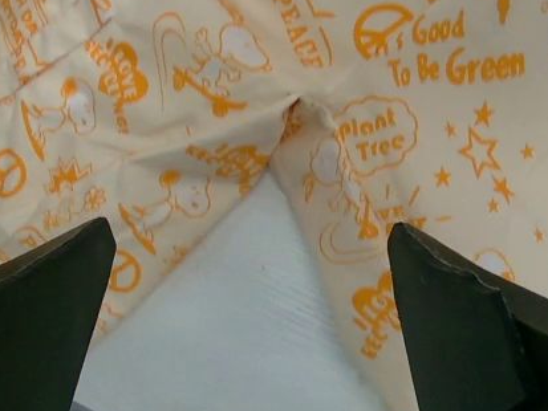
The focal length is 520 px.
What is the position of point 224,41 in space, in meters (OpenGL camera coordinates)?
(-0.024, 0.079, -0.246)

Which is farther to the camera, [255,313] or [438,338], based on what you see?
[255,313]

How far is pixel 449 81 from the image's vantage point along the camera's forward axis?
250 mm

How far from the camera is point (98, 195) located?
11.37 inches

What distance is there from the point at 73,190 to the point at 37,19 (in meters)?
0.10

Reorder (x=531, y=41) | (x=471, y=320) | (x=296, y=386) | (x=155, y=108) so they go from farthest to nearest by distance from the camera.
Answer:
(x=296, y=386) > (x=155, y=108) > (x=531, y=41) > (x=471, y=320)

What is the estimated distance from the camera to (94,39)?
28.0cm

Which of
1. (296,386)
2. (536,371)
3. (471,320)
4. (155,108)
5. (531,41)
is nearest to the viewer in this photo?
(536,371)

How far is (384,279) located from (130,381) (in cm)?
18.0

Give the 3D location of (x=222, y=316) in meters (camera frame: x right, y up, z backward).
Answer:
(-0.031, -0.067, -0.319)

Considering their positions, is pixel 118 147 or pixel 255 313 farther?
pixel 255 313

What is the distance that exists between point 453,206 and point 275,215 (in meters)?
0.10

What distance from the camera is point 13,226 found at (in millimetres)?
311

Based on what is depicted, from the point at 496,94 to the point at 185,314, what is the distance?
216 mm

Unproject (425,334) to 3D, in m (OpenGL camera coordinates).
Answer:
(0.035, -0.030, -0.122)

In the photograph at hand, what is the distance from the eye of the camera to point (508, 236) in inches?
9.55

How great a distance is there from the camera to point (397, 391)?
26.6cm

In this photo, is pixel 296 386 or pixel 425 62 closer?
pixel 425 62

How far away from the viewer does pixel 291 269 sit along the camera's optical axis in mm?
308

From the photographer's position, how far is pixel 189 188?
0.29 meters

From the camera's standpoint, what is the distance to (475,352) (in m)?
0.09

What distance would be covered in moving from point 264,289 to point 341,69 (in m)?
0.14

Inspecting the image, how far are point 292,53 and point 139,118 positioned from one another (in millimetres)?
89
